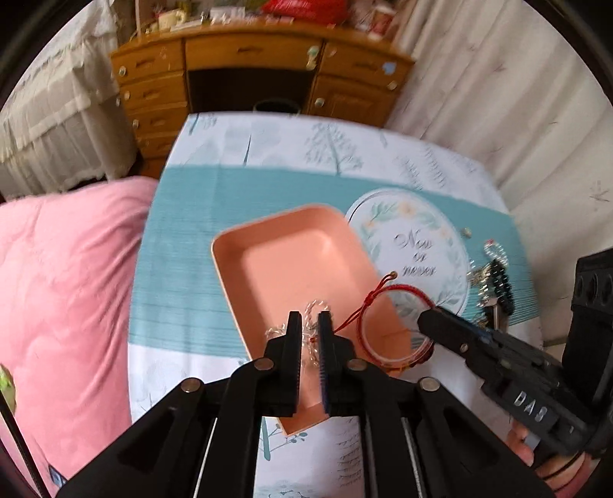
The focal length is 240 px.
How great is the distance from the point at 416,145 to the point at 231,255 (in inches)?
15.43

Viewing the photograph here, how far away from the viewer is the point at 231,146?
0.980ft

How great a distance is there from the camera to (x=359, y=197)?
29.7 cm

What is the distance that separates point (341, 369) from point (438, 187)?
37.7 cm

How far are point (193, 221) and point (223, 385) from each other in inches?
8.60

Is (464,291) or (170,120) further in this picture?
(170,120)

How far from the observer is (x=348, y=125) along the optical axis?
0.362m

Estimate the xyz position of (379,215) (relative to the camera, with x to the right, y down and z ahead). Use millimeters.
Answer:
(96, -58, 292)

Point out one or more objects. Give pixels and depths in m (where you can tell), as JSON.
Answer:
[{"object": "pink blanket", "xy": [68, 275]}, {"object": "silvery twisted chain", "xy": [315, 307]}, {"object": "wooden desk", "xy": [261, 57]}, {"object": "table", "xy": [184, 238], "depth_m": 0.236}, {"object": "pink tray", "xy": [268, 245], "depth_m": 0.246}]

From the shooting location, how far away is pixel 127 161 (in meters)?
0.885

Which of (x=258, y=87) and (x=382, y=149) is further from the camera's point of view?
(x=258, y=87)

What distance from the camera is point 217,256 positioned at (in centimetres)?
19.2

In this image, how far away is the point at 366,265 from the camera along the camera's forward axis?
0.702ft

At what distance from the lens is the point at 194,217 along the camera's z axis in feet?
0.811

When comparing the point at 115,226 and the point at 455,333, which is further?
the point at 115,226

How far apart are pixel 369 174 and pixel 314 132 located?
4.45 inches

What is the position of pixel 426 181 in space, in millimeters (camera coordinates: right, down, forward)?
(203, -132, 343)

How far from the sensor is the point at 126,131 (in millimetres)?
783
